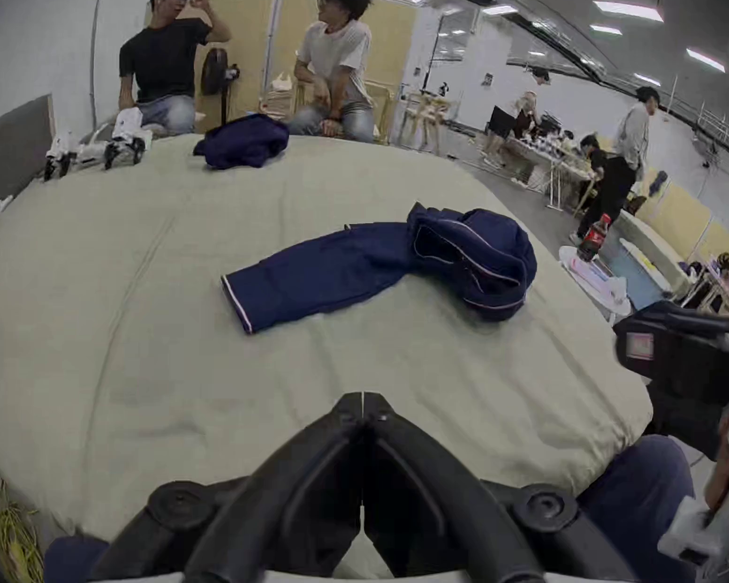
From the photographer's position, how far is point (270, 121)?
67.0cm

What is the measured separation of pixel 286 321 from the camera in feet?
0.993

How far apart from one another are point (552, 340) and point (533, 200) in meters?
3.053

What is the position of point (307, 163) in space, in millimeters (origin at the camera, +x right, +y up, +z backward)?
(-160, 355, -674)

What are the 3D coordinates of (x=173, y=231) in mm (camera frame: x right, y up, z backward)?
(-331, 100, -377)

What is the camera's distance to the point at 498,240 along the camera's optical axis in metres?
0.331

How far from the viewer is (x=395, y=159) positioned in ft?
2.814

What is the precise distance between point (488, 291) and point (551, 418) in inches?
7.64

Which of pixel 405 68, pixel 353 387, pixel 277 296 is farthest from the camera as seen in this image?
pixel 405 68

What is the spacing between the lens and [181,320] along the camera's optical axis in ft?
0.885

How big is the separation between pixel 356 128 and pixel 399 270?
3.829ft

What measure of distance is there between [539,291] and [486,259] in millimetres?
225

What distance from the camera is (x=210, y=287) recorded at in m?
0.314

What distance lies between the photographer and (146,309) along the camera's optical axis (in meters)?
0.266

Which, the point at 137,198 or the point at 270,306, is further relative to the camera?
the point at 137,198

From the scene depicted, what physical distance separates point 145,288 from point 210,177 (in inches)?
14.79

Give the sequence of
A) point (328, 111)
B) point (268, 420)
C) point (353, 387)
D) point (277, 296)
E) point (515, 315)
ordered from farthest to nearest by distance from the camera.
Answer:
point (328, 111) > point (515, 315) > point (277, 296) > point (353, 387) > point (268, 420)

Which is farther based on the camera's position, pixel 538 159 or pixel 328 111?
pixel 538 159

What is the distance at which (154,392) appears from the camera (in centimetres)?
20.4

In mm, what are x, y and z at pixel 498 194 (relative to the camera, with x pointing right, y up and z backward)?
(1381, 983, -2402)

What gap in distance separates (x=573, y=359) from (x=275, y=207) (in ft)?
1.954

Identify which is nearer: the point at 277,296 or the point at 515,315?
the point at 277,296

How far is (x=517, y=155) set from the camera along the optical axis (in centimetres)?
333.6
